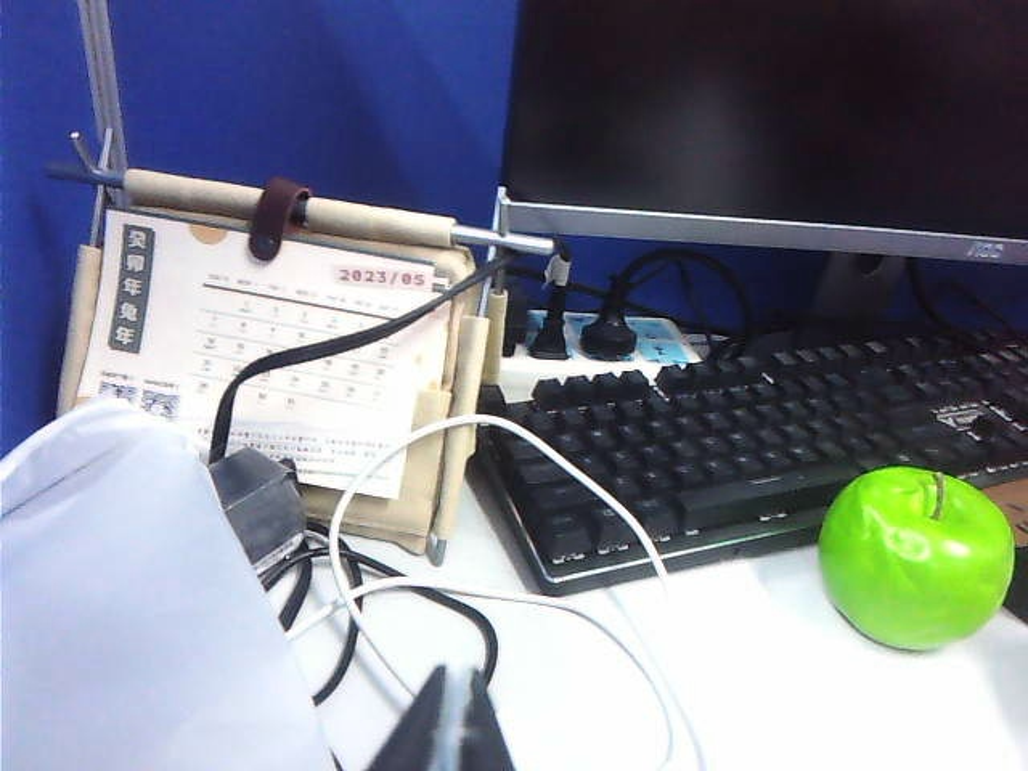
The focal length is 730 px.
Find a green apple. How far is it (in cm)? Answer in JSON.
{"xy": [916, 546], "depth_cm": 31.4}
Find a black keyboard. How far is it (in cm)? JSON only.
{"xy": [730, 453], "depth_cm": 40.6}
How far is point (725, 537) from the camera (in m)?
0.368
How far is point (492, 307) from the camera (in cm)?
36.1
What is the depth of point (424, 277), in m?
0.335
